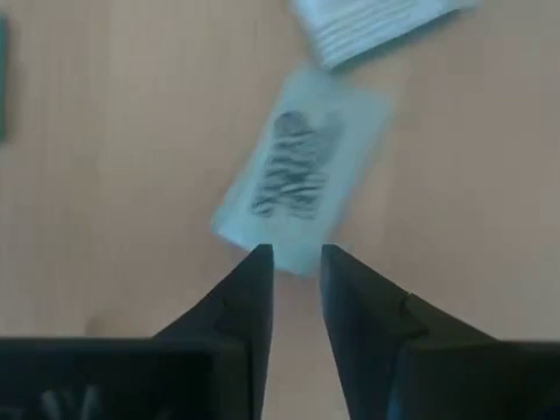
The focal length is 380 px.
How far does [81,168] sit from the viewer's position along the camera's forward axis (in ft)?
0.38

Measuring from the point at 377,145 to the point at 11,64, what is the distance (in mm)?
117

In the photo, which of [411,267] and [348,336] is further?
[411,267]

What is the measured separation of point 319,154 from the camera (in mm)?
120

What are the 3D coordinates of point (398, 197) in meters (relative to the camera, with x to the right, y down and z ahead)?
(0.037, -0.004, 0.122)

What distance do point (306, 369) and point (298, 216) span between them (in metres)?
0.05

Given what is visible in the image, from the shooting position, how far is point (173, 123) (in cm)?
11.6

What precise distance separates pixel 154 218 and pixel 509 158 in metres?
0.12

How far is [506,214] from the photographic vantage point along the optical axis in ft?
0.41

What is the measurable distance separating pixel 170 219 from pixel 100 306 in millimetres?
35

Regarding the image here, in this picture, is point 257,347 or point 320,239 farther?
point 320,239

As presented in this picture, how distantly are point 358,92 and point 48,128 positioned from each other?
0.10 metres

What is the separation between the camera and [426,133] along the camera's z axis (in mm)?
122

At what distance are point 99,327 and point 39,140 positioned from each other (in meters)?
0.06

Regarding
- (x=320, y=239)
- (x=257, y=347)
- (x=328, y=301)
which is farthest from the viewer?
(x=320, y=239)

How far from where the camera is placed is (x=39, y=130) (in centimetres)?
11.3

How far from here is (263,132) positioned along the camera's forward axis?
0.12m

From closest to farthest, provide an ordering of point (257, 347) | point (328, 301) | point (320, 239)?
1. point (257, 347)
2. point (328, 301)
3. point (320, 239)

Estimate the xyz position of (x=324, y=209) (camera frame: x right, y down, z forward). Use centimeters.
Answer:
(1.4, 0.0, 12.0)

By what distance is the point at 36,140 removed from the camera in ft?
0.37

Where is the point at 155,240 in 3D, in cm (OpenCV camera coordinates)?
(-3.9, 1.0, 11.7)

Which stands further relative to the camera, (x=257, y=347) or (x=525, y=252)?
(x=525, y=252)

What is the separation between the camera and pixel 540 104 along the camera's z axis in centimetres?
12.5
